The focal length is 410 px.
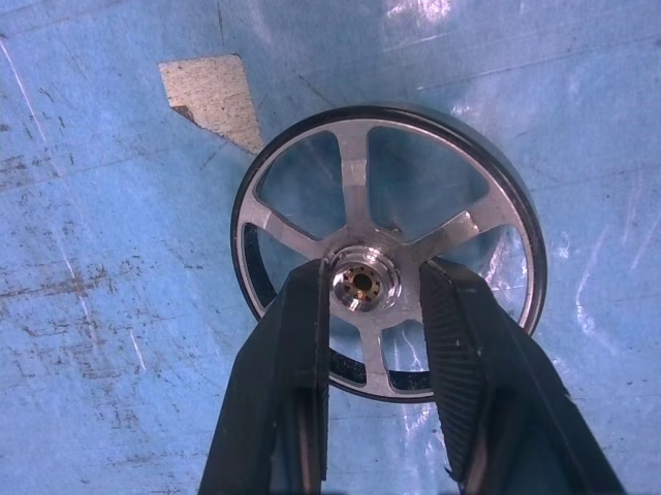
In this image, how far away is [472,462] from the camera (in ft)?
0.221

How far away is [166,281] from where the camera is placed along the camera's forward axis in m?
0.142

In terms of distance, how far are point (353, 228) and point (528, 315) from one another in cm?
4.9

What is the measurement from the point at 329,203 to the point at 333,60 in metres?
0.040

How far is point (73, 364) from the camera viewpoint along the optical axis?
0.161 metres

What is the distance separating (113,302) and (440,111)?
12.9 cm

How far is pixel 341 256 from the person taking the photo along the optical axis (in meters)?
0.104

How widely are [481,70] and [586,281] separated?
0.229 ft

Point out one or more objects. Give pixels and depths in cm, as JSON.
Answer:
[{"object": "spoked rotor", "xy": [386, 249], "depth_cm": 10.2}]

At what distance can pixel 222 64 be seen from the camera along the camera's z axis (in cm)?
11.3

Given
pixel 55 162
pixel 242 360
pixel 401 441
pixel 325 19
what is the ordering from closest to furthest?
pixel 242 360
pixel 325 19
pixel 55 162
pixel 401 441

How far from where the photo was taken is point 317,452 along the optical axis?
0.218 ft

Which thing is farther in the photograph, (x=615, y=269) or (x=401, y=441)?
(x=401, y=441)

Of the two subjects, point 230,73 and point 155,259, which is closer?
point 230,73

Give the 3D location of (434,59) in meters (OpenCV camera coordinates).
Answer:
(0.027, -0.050, 0.105)

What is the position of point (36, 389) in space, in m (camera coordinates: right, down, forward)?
(-0.124, 0.059, 0.169)

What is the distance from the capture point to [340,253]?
10.5 centimetres

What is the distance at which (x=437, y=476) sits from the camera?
0.525 ft
